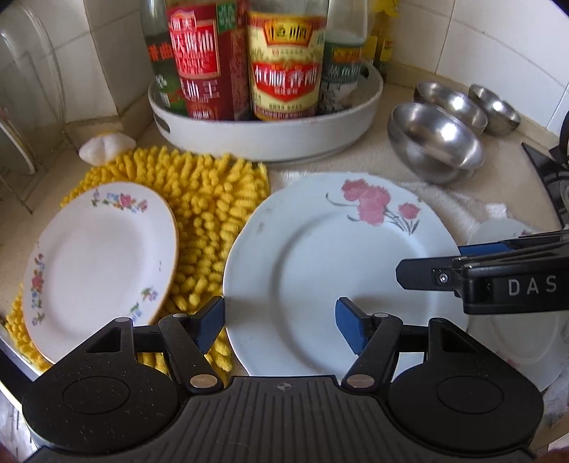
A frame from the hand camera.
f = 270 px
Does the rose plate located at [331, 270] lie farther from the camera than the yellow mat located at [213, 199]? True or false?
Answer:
False
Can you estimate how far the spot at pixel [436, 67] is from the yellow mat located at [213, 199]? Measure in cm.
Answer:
46.5
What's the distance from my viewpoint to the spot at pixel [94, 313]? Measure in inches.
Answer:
6.3
